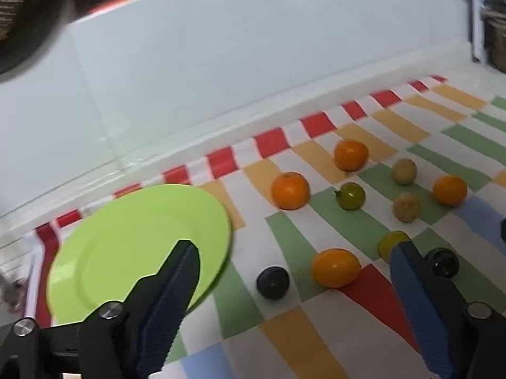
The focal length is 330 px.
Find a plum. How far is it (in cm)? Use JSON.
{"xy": [273, 282], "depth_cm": 24.3}
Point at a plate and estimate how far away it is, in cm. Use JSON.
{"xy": [122, 241], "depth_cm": 32.8}
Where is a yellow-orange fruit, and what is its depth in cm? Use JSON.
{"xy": [334, 268], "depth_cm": 24.0}
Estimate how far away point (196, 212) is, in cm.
34.3
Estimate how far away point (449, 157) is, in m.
0.370
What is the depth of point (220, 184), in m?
0.407
